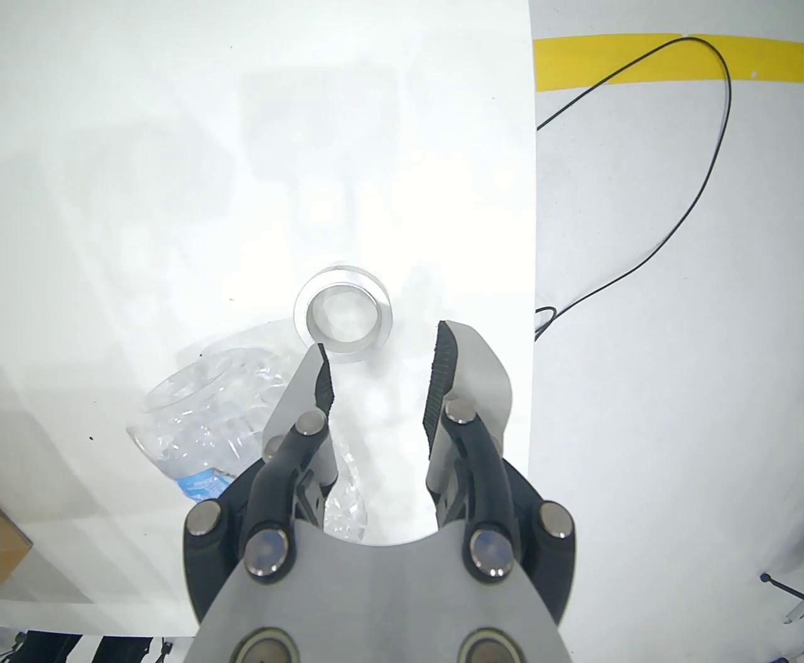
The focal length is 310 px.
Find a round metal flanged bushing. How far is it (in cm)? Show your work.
Pixel: (344, 277)
Opposite edges: (302, 288), (387, 337)
Span in pixels = sqrt((387 - 302)**2 + (337 - 288)**2) = 98 px
True span ~ 5.1 cm
Distance = focal length * true span / span in pixels = 310 * 5.1 / 98 = 16.1 cm
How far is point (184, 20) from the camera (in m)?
0.11
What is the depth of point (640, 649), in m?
1.45
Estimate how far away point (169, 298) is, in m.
0.16
